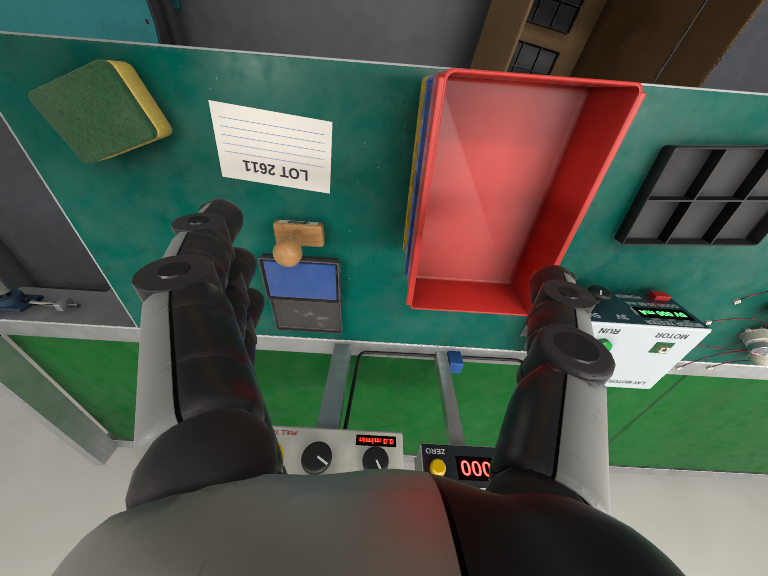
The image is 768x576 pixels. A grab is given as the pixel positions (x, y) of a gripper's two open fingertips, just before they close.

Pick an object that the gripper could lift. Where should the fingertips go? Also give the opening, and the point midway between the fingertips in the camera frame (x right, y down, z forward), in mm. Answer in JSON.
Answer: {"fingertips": [[74, 61], [145, 157]], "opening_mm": 87, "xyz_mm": [-280, -180, 287]}

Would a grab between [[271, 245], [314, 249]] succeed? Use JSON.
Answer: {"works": true}

